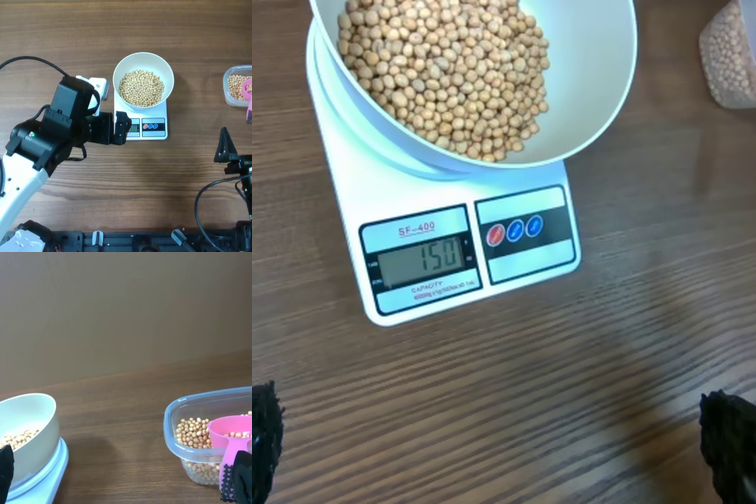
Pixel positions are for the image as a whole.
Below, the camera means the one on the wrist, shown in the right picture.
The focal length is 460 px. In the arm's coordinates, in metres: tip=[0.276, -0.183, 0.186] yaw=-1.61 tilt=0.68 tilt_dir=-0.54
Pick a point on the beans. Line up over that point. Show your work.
Beans: at (446, 70)
Where the gripper would land: (383, 346)
Gap right in the picture ~ 0.019 m
Gap up in the picture ~ 0.151 m
Picture right, in the arm's axes = (cos(yaw), sin(yaw)) = (cos(-1.61), sin(-1.61)) = (-0.039, -0.999)
Picture up, in the arm's axes = (-sin(yaw), cos(yaw)) = (0.999, -0.039)
Move = gap right * picture right + gap up * picture up = 0.019 * (-0.039, -0.999) + 0.151 * (0.999, -0.039) = (0.150, -0.025) m
Target = tip + move = (0.276, -0.183) + (0.150, -0.025) = (0.426, -0.208) m
Distance to move = sqrt(0.150**2 + (-0.025)**2) = 0.152 m
Already lined up (within 0.02 m)? 0.152 >= 0.02, so no
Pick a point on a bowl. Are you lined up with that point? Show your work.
Bowl: at (608, 85)
Where the gripper would land: (383, 346)
Gap right in the picture ~ 0.105 m
Gap up in the picture ~ 0.147 m
Picture right, in the arm's axes = (cos(yaw), sin(yaw)) = (cos(-1.61), sin(-1.61)) = (-0.039, -0.999)
Picture up, in the arm's axes = (-sin(yaw), cos(yaw)) = (0.999, -0.039)
Move = gap right * picture right + gap up * picture up = 0.105 * (-0.039, -0.999) + 0.147 * (0.999, -0.039) = (0.143, -0.111) m
Target = tip + move = (0.276, -0.183) + (0.143, -0.111) = (0.419, -0.294) m
Distance to move = sqrt(0.143**2 + (-0.111)**2) = 0.181 m
Lined up (within 0.02 m)? 0.181 >= 0.02, so no
